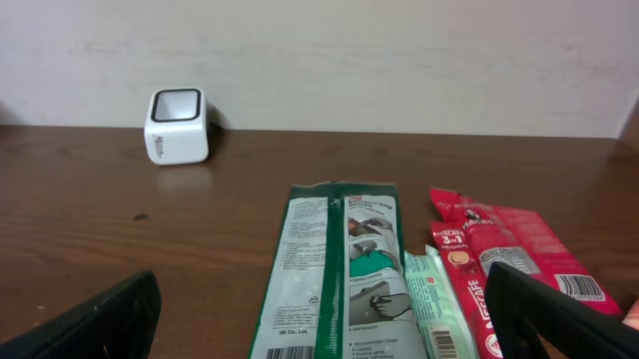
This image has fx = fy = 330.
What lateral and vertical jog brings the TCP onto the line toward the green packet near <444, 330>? 3.8in to the right and 5.3in down, then it's aligned.
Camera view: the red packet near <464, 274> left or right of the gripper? My answer: right.
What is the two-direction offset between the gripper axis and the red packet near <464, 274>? To center the red packet near <464, 274> on the tool axis, the gripper moves 5.0in to the right and 4.7in down.
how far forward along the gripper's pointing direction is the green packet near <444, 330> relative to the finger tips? Roughly 4.0in ahead of the tips.
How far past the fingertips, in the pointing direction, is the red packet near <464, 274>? The red packet near <464, 274> is 5.7in ahead.
